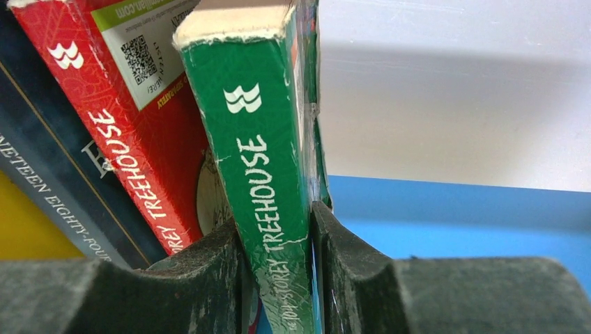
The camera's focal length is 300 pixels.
Measured left/right from the fingertips, the dark blue book at (52, 159) sits 0.07 meters left.
The red book at (101, 40) lies roughly 0.10 meters from the fingertips.
